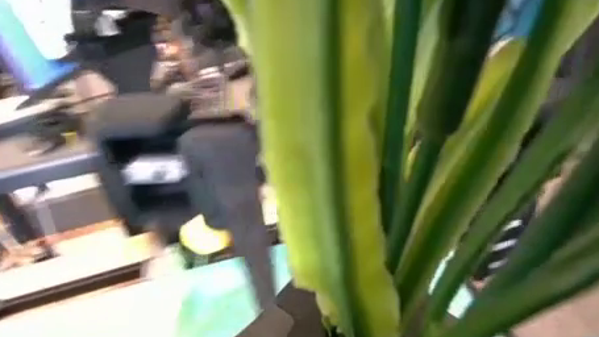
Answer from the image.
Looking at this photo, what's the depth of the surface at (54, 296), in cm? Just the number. 68.8
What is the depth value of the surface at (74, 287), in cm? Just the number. 70.0
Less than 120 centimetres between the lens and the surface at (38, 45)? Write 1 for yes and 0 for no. 1
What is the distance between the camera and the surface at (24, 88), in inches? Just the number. 30.9
